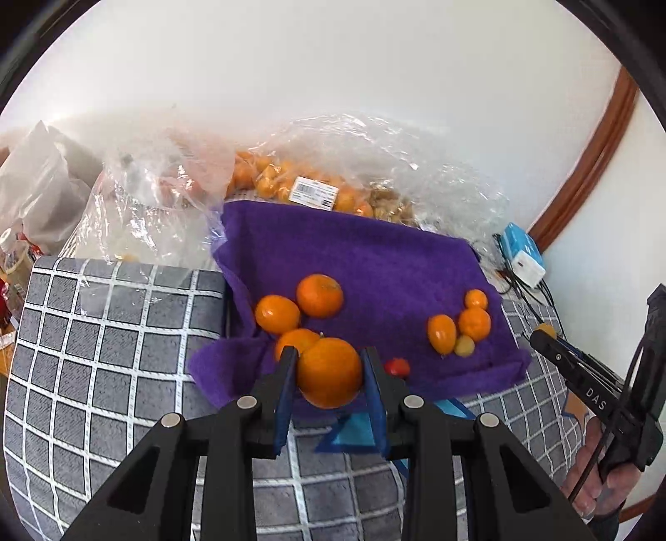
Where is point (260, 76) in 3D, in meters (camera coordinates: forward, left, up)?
(0.263, 0.098, 0.306)

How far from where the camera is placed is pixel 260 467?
14.6 centimetres

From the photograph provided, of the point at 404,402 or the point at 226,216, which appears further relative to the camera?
the point at 226,216

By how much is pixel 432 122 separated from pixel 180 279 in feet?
1.426

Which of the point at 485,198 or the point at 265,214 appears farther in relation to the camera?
the point at 485,198

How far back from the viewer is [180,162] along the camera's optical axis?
222 millimetres

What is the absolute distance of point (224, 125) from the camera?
1.021 feet

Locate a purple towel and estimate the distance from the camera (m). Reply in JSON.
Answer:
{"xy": [354, 258], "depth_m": 0.297}

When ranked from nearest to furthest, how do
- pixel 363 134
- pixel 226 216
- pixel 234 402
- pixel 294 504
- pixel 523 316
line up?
1. pixel 234 402
2. pixel 294 504
3. pixel 226 216
4. pixel 363 134
5. pixel 523 316

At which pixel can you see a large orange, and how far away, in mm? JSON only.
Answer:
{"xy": [329, 373], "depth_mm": 102}

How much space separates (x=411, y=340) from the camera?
0.250m

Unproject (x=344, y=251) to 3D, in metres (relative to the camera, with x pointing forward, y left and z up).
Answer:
(0.298, -0.018, 0.044)

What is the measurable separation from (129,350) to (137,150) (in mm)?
218

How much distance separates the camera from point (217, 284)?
22.0cm

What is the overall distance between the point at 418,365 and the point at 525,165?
1.718 feet

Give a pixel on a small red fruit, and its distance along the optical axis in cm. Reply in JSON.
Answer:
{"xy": [396, 367], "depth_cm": 20.4}

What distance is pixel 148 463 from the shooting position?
46 mm

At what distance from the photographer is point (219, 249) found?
20.0 cm

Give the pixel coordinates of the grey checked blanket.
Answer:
[104,354]

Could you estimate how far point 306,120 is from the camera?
284 mm
